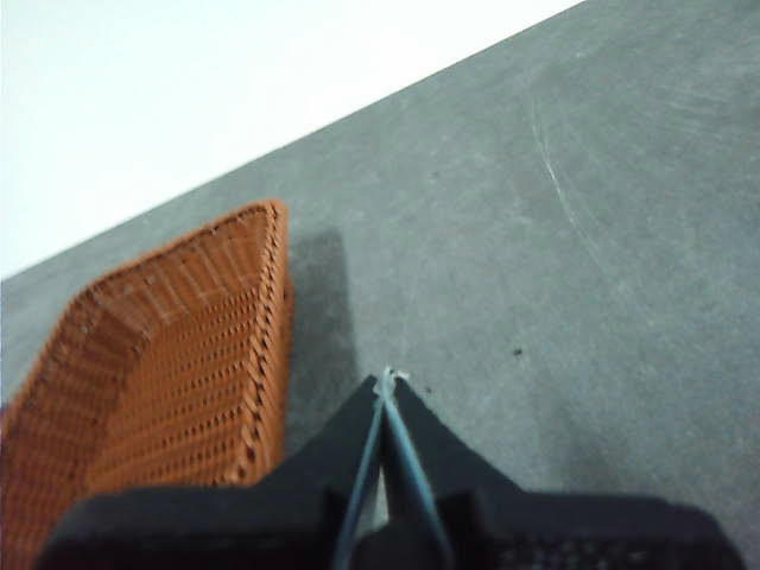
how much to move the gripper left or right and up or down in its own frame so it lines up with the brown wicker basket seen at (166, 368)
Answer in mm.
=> 162 left; 128 down
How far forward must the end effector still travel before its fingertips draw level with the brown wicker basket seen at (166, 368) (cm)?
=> 22.9
